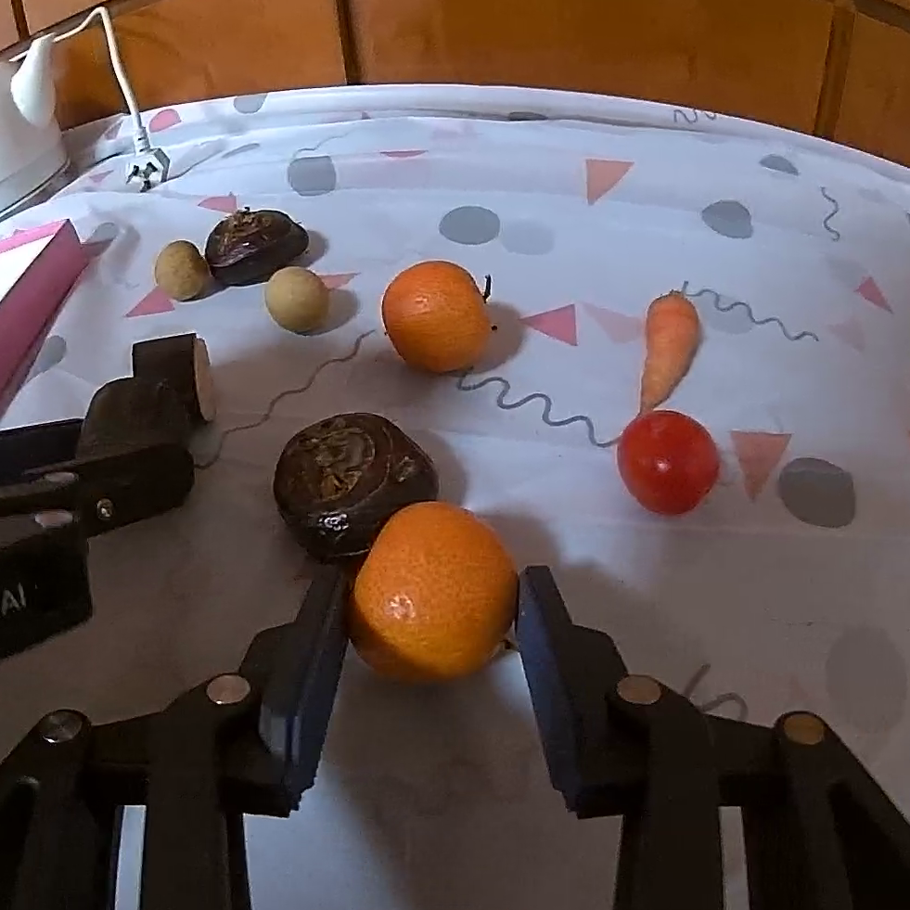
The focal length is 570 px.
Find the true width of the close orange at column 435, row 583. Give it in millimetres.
Roughly 32 millimetres.
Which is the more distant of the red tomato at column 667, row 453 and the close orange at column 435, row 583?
The red tomato is the more distant one.
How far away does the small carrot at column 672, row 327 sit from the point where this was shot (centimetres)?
19.4 centimetres, roughly.
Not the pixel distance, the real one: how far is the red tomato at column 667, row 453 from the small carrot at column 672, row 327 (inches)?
~2.7 inches
